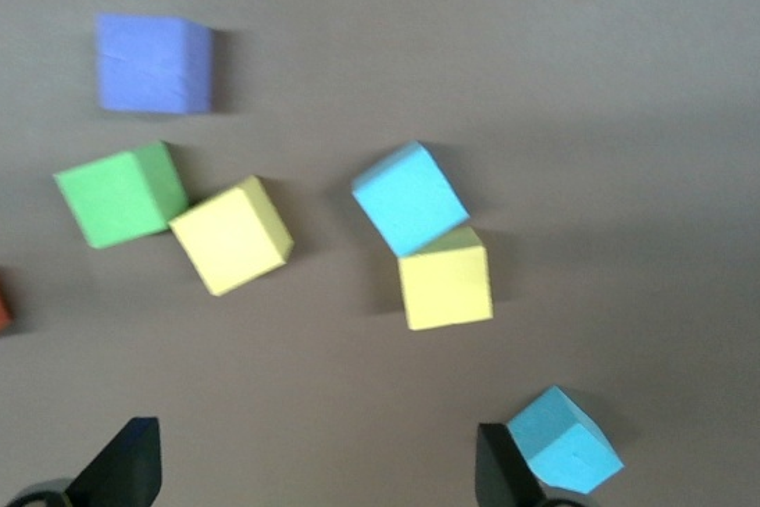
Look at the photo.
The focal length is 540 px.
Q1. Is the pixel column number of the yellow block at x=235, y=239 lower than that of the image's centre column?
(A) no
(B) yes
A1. B

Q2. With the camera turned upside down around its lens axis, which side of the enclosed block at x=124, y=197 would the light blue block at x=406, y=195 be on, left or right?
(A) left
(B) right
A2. A

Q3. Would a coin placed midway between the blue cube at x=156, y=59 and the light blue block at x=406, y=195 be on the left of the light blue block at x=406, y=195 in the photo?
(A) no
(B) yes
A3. B

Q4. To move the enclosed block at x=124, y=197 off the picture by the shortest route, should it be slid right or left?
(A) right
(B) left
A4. B

